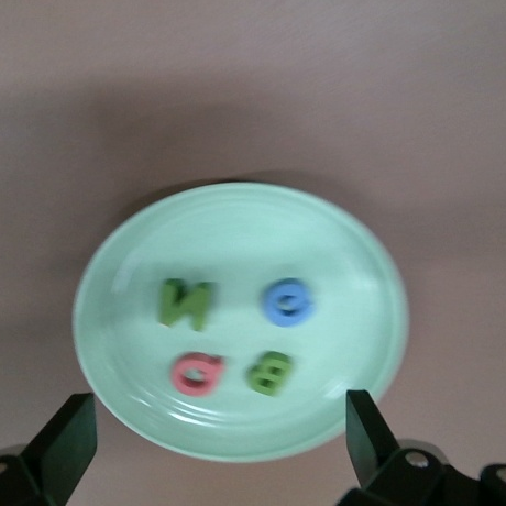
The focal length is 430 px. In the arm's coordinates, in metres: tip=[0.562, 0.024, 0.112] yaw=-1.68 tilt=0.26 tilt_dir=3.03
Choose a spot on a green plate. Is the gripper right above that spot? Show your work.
Green plate: at (238, 237)
Going straight down, the gripper lands at: (229, 276)
Gap right in the image ≈ 0.006 m
Gap up in the image ≈ 0.027 m
Image right, in the arm's axes = (cos(yaw), sin(yaw)) = (cos(-1.68), sin(-1.68)) = (-0.109, -0.994)
Image up, in the arm's axes = (-sin(yaw), cos(yaw)) = (0.994, -0.109)
Move = gap right × image right + gap up × image up = 0.006 × (-0.109, -0.994) + 0.027 × (0.994, -0.109) = (0.026, -0.009) m
Target = tip + move = (0.562, 0.024) + (0.026, -0.009) = (0.588, 0.015) m
Length of the move = √(0.026² + (-0.009)²) = 0.028 m
Lined up (within 0.02 m)? 0.028 ≥ 0.02, so no
